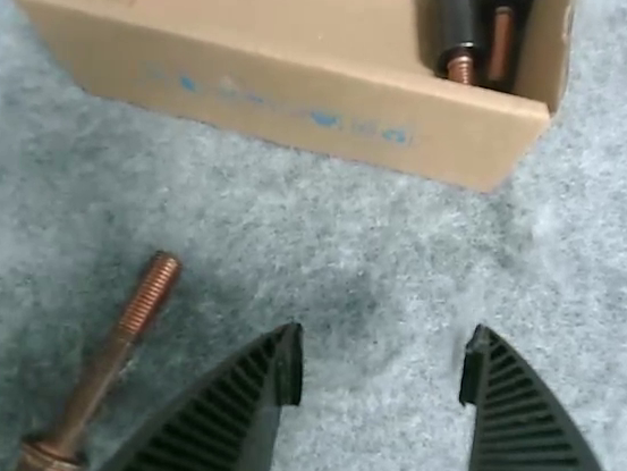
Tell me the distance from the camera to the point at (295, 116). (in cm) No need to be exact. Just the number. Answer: 16
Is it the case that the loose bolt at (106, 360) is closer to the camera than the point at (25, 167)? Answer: yes
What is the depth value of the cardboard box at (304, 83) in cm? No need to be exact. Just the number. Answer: 15
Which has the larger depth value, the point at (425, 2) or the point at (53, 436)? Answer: point at (425, 2)
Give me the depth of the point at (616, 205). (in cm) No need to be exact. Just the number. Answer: 18
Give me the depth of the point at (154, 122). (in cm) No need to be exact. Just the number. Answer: 19
